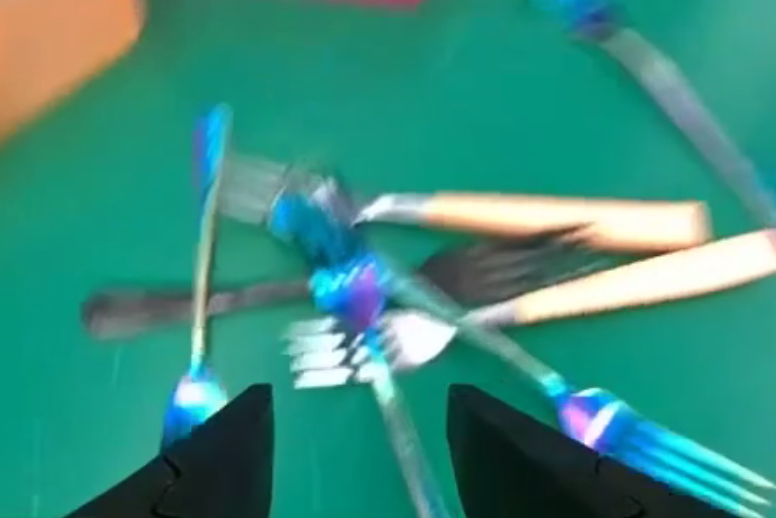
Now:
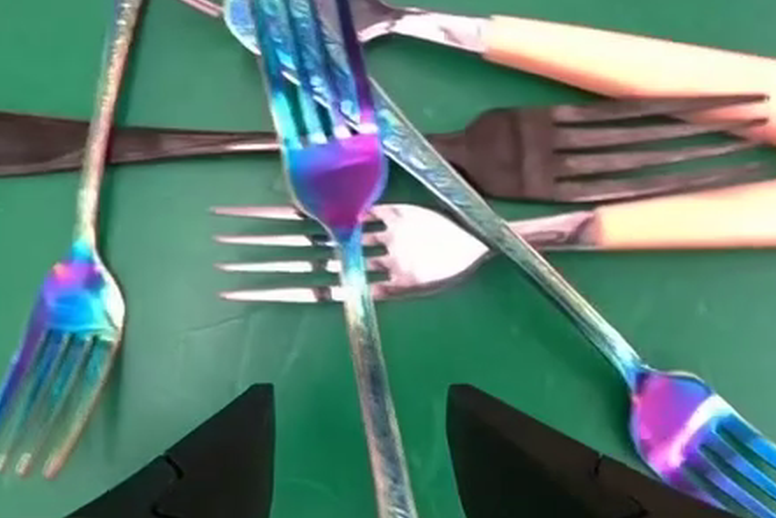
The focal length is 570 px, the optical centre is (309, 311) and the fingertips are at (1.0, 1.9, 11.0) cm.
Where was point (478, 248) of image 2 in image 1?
[449, 331]
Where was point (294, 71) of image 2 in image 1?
[316, 240]
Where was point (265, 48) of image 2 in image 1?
[297, 231]
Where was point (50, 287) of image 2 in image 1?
[176, 397]
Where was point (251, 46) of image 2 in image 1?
[288, 236]
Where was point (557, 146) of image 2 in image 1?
[479, 267]
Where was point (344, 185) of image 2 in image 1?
[359, 302]
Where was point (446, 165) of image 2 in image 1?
[418, 284]
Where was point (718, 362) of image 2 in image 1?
[615, 385]
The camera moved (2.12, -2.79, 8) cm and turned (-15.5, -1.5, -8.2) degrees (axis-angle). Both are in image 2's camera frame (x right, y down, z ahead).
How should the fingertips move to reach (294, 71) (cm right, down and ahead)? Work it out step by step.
Same point in image 1: (316, 240)
Lens distortion: small
Without the rotation = (316, 240) rotated by (15.5, 1.5, 8.2) degrees = (355, 77)
Parallax in x = 355 - 294 = 61 px
Pixels from centre = 355 - 309 = 46 px
Depth = (focal length · move right - pixels from centre · move ahead) / parallax = (570 · 2.12 - 46 · 8) / 61 = (1208.4 - 368) / 61 = 840.4 / 61 = 13.8 cm
Right of the camera = (x - centre x) · depth / focal length = (294 - 309) · 13.8 / 570 = -0.4 cm
Down from the camera = (y - centre y) · depth / focal length = (71 - 311) · 13.8 / 570 = -5.8 cm
From the fingertips = (right, down, depth) - fingertips = (-0.4, -5.8, 13.8) - (1.0, 1.9, 11.0) = (-1.4, -7.7, 2.8) cm
Between the fingers? no
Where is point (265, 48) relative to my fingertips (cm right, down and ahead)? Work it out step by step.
Same point in image 1: (297, 231)
Lens distortion: small
Without the rotation = (297, 231) rotated by (15.5, 1.5, 8.2) degrees = (336, 64)
Parallax in x = 336 - 265 = 71 px
Pixels from centre = 336 - 309 = 27 px
Depth = (focal length · move right - pixels from centre · move ahead) / parallax = (570 · 2.12 - 27 · 8) / 71 = (1208.4 - 216) / 71 = 992.4 / 71 = 14.0 cm
Right of the camera = (x - centre x) · depth / focal length = (265 - 309) · 14.0 / 570 = -1.1 cm
Down from the camera = (y - centre y) · depth / focal length = (48 - 311) · 14.0 / 570 = -6.5 cm
From the fingertips = (right, down, depth) - fingertips = (-1.1, -6.5, 14.0) - (1.0, 1.9, 11.0) = (-2.1, -8.4, 3.0) cm
Between the fingers? no
